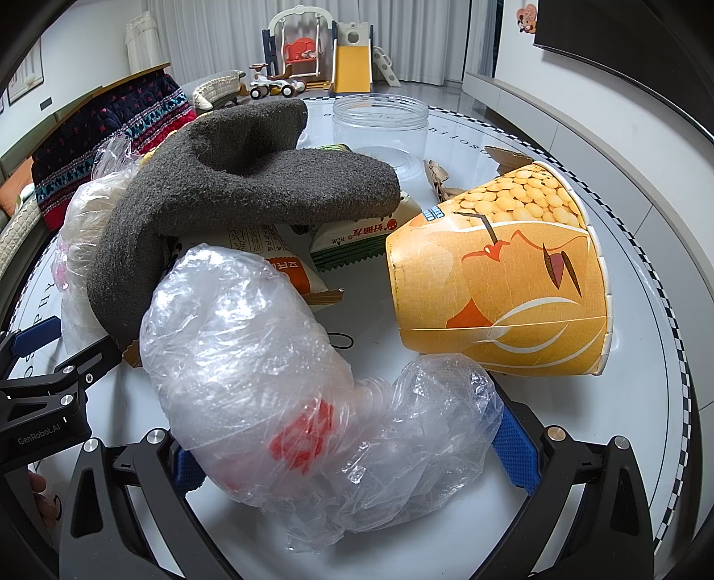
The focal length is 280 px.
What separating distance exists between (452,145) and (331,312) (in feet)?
0.852

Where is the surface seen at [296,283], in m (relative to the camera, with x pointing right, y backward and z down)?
(-0.022, -0.097, -0.006)

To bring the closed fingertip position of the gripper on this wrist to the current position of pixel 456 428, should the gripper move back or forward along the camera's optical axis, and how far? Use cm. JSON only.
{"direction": "back", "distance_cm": 5.4}

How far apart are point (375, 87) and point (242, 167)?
3100 millimetres

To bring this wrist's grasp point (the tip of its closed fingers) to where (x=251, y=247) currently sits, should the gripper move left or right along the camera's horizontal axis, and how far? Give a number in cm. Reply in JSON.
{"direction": "left", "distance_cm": 4.0}

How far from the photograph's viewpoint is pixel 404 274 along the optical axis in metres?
0.089

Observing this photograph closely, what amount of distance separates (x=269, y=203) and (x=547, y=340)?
0.105 m

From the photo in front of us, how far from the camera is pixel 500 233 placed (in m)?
0.084

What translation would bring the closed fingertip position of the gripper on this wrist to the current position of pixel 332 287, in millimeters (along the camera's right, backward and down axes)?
(-14, -17, -44)

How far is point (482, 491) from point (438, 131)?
37.0cm

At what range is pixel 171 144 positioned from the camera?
0.072 metres

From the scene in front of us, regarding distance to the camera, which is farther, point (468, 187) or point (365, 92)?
point (365, 92)

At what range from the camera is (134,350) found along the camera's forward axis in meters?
0.074

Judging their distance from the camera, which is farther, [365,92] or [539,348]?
[365,92]

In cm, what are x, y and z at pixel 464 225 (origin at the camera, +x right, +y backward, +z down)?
(3.8, -8.9, -2.7)

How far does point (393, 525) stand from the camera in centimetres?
7.2

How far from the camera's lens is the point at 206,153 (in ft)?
0.260

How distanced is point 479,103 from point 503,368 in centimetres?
322.2

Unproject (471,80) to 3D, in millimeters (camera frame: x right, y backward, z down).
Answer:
(924, -1526, -1773)

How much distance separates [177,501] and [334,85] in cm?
267.1

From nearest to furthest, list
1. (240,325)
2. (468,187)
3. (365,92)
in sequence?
(240,325) → (468,187) → (365,92)

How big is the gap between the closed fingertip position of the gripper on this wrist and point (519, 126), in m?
1.779

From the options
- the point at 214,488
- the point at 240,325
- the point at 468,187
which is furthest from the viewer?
the point at 468,187

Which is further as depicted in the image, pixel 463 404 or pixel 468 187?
pixel 468 187

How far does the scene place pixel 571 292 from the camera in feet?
0.246

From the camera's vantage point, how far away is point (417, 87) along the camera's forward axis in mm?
2416

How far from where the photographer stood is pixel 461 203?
9.7 cm
